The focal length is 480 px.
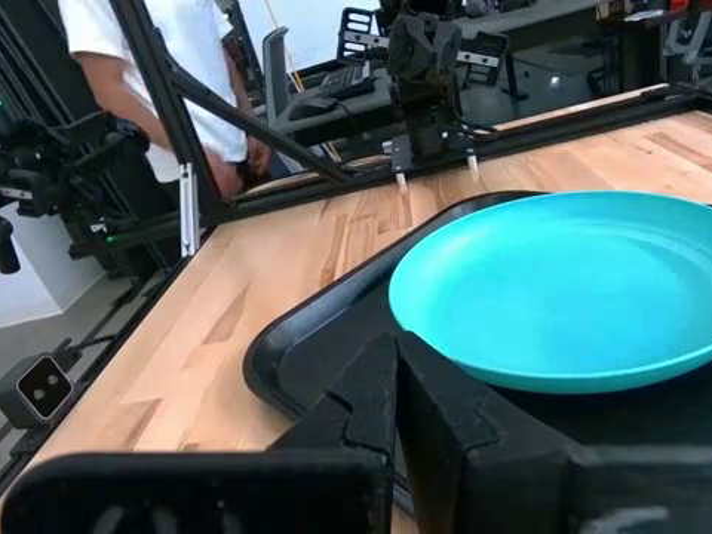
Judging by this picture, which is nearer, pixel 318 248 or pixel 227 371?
pixel 227 371

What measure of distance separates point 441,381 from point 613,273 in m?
0.364

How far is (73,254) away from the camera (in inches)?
33.14

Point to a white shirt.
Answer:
(198, 48)

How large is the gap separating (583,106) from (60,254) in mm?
2968

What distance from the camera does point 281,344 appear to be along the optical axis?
416 mm

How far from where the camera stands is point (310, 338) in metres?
0.424

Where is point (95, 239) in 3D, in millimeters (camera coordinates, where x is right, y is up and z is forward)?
(-456, 48, 831)

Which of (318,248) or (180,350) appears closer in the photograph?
(180,350)

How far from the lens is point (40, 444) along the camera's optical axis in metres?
0.390

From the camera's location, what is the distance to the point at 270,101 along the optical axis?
6.701 feet

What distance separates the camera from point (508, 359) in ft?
1.089

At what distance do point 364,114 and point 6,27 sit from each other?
231.1 cm

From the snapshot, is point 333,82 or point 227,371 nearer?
point 227,371

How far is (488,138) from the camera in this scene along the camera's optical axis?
29.25 inches

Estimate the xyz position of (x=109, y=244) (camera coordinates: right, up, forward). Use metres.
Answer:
(-0.431, 0.040, 0.829)

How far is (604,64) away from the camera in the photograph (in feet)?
10.816

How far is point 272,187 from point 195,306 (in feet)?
1.109
